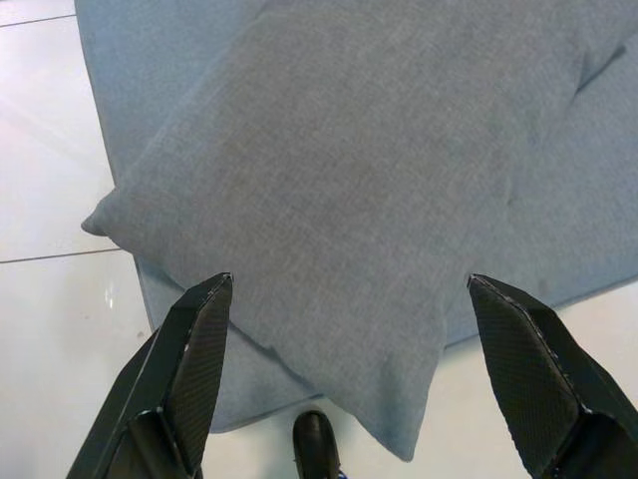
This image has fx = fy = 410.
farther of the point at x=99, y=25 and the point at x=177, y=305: The point at x=99, y=25.
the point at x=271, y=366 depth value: 262 millimetres.
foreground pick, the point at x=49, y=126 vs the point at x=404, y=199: The point at x=404, y=199.
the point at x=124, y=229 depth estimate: 276 millimetres.
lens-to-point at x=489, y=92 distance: 268 millimetres.
